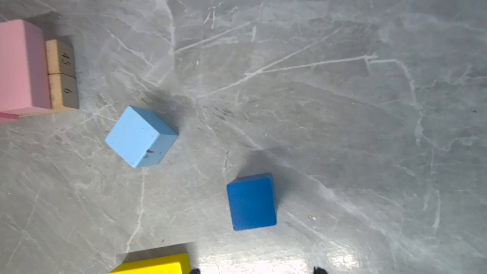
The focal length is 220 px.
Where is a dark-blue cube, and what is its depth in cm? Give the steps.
Pixel: (252, 201)
Endpoints: (229, 206), (274, 198)
Size in the image = √((274 - 229)² + (206 - 198)²) = 46 px
Actual size ≈ 3.0 cm
Distance = focal length × actual size / size in the image = 220 × 3.0 / 46 = 14.3 cm
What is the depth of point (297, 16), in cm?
16.8
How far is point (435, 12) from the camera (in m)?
0.158
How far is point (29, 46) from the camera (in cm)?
16.1
